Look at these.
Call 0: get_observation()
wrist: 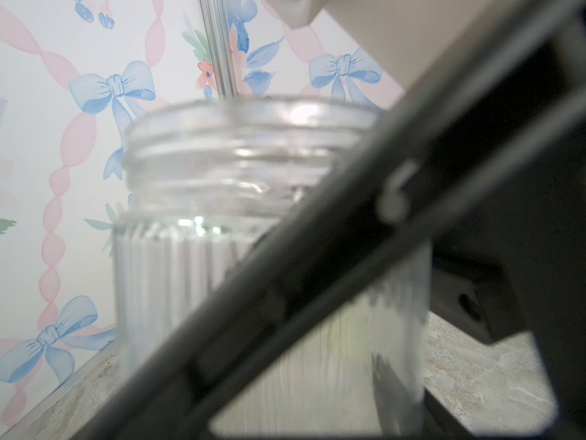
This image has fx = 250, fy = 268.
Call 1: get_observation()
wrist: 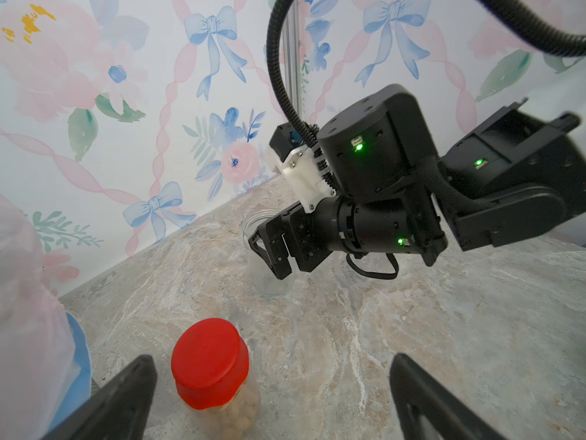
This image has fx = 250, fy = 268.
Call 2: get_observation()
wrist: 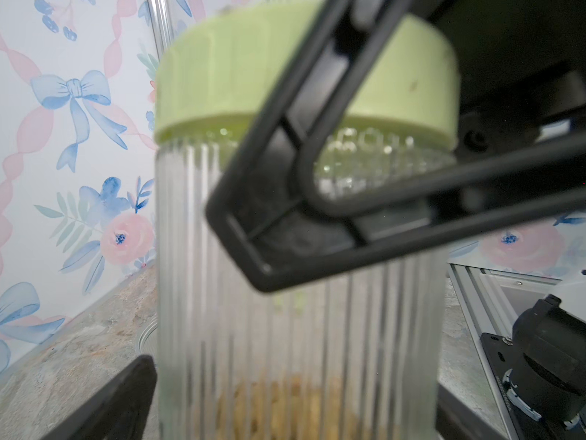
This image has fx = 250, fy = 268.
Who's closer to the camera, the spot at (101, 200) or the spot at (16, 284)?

the spot at (16, 284)

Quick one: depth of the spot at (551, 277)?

about 0.584 m

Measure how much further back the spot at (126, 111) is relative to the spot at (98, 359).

about 0.167 m

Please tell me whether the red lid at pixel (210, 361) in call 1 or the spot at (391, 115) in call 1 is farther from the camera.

the red lid at pixel (210, 361) in call 1

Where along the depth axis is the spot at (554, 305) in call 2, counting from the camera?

about 0.301 m

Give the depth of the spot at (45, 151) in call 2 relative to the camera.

about 0.409 m

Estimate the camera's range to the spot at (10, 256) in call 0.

about 0.319 m

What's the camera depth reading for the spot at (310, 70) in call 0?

about 0.493 m

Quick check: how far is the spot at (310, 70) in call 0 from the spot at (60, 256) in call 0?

about 0.543 m

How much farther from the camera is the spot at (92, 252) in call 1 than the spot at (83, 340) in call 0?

0.077 m

